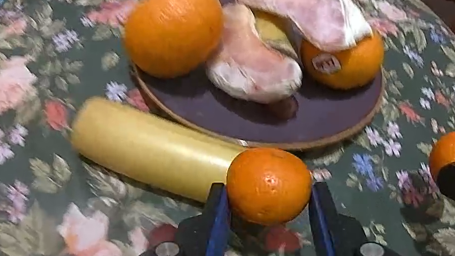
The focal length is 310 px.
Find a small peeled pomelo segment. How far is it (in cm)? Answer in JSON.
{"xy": [252, 71], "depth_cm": 18.4}
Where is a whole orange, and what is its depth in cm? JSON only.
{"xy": [174, 28], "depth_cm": 16.4}
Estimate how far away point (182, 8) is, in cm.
16.5
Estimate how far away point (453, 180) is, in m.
0.136
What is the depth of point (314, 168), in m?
0.189
